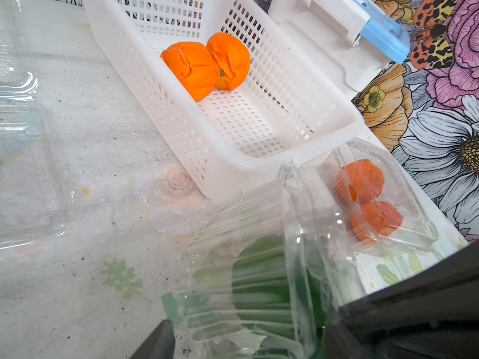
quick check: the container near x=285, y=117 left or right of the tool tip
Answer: Right.
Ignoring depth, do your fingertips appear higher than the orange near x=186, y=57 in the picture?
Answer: No.
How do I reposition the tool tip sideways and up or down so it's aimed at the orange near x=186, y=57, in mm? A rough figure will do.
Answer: Left by 78 mm, up by 106 mm.
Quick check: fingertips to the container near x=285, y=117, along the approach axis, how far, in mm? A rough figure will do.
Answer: 348 mm.
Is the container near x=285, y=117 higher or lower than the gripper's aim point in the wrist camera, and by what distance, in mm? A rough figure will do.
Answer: Up by 29 mm.
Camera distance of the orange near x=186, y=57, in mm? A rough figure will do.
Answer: 278 mm.
